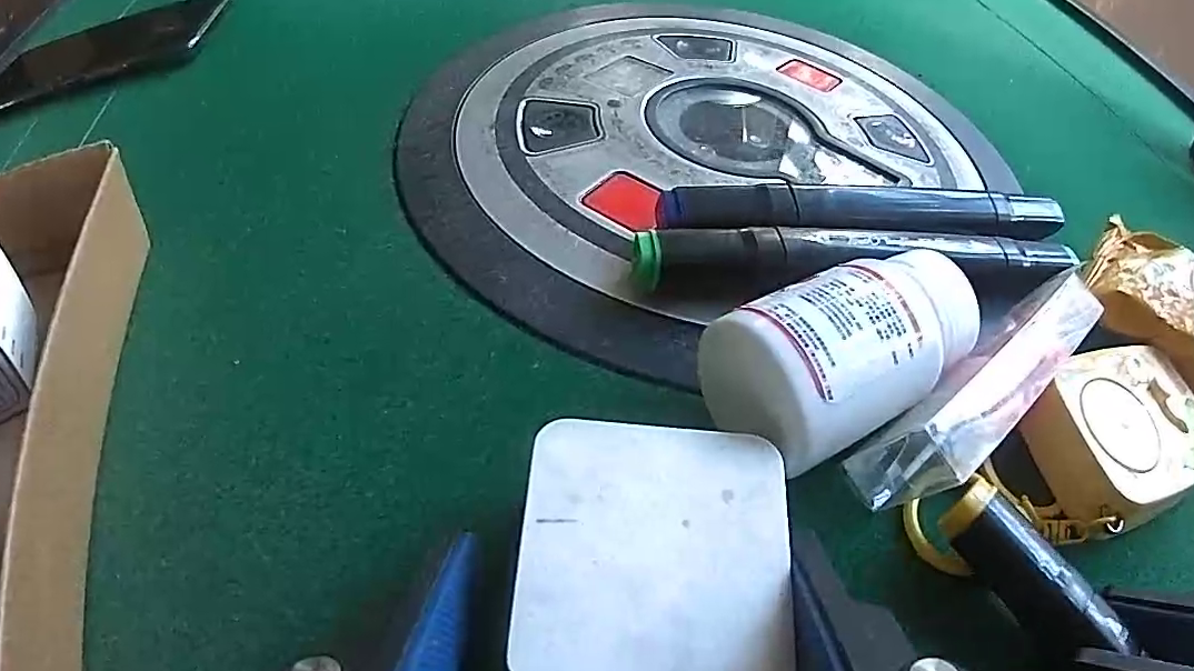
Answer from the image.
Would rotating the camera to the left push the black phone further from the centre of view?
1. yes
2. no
2. no
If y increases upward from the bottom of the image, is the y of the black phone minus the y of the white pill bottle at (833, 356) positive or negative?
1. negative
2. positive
2. positive
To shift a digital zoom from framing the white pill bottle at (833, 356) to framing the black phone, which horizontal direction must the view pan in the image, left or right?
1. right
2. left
2. left
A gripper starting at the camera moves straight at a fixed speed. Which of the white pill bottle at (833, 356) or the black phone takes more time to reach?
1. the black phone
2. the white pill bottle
1. the black phone
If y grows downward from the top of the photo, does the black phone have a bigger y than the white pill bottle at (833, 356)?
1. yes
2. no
2. no
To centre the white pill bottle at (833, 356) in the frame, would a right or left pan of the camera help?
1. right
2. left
1. right
